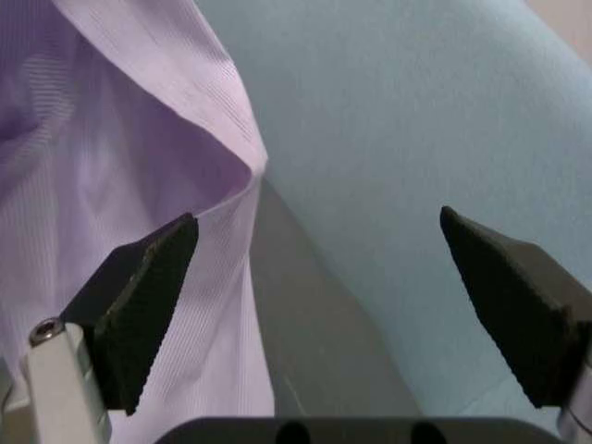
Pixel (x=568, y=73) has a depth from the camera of 33.8 cm.
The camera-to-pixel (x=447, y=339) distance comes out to 41.3 cm.
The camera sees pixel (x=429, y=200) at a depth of 40.2 cm.
